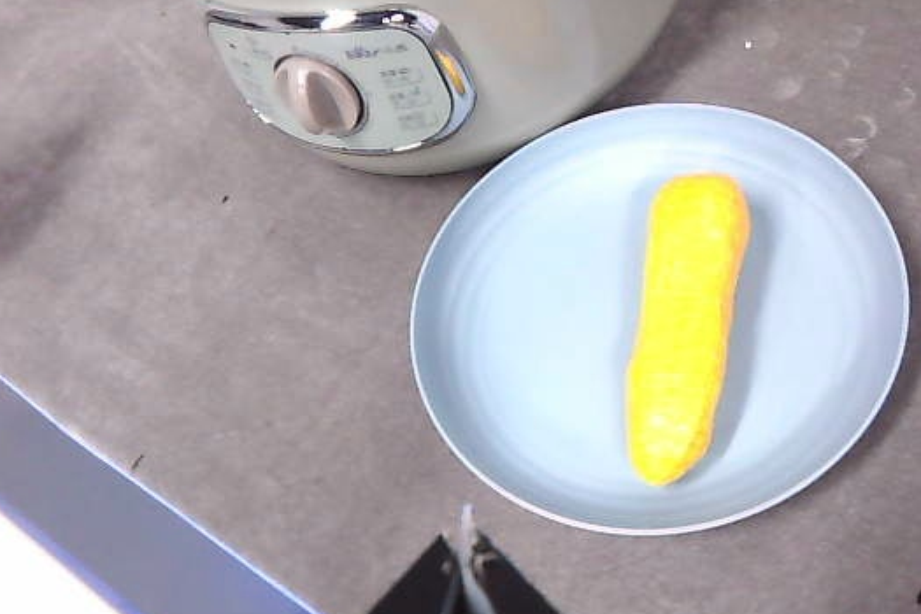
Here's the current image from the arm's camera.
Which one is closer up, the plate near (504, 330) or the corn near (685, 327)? The corn
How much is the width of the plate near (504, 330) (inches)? About 7.8 inches
